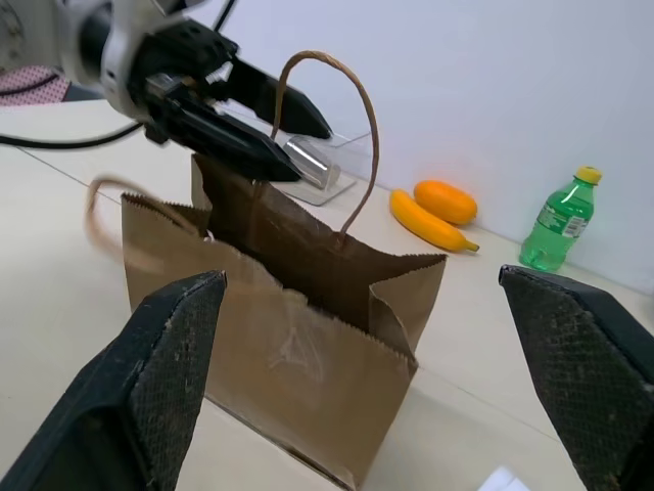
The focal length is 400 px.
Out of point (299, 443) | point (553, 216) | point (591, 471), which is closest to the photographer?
point (591, 471)

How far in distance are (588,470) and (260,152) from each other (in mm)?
169

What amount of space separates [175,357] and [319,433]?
19.1 cm

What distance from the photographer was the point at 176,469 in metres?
0.072

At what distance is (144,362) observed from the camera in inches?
2.39

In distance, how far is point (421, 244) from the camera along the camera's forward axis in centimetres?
59.4

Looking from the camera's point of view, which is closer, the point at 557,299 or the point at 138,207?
the point at 557,299

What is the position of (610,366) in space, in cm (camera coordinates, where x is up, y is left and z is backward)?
(-2.0, -4.7, -6.4)

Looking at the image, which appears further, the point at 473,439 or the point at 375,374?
the point at 473,439

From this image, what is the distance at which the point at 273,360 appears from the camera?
0.736ft

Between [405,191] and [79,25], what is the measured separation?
1.793ft

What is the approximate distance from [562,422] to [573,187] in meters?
0.597

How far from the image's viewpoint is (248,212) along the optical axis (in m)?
0.251

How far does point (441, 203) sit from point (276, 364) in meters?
0.510

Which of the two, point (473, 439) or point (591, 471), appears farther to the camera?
point (473, 439)

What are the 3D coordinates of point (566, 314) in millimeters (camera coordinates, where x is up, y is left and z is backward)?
(-13, -46, -75)

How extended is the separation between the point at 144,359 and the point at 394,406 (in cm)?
15.9

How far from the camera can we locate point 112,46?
0.197 metres

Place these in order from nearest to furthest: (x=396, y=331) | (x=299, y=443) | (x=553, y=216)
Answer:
1. (x=396, y=331)
2. (x=299, y=443)
3. (x=553, y=216)

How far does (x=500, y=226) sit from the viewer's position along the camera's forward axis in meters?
0.689

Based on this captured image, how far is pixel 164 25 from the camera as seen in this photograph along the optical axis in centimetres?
20.7

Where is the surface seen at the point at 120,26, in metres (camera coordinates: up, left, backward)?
(0.106, 0.097, -0.195)

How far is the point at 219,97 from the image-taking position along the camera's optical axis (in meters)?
0.246
